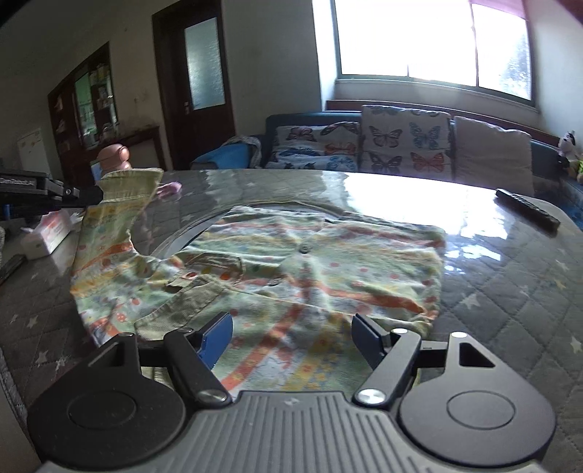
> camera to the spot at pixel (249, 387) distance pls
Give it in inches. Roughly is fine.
7 inches
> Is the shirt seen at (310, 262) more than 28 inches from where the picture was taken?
no
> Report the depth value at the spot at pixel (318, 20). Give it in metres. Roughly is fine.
1.51 metres
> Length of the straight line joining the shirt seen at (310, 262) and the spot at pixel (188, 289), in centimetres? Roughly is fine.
14 centimetres
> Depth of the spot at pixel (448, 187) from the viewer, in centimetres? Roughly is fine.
49 centimetres
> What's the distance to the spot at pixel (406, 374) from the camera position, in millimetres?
67 millimetres
